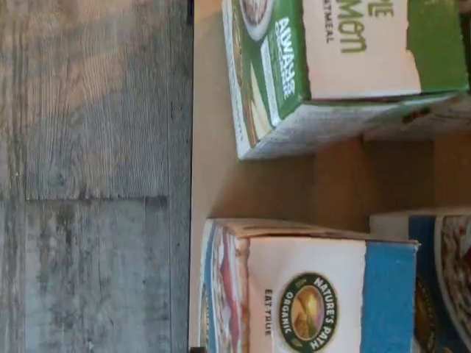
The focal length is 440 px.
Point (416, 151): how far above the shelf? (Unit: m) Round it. 0.00 m
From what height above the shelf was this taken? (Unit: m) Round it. 0.35 m
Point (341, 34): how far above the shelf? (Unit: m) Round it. 0.20 m
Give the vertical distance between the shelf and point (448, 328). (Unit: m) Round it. 0.11 m
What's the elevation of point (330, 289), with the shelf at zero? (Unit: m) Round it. 0.20 m
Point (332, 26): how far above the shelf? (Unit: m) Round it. 0.20 m
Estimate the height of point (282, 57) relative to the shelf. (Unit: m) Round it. 0.19 m
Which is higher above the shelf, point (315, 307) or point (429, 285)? Point (315, 307)
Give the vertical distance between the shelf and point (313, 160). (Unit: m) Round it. 0.00 m
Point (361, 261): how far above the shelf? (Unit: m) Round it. 0.20 m
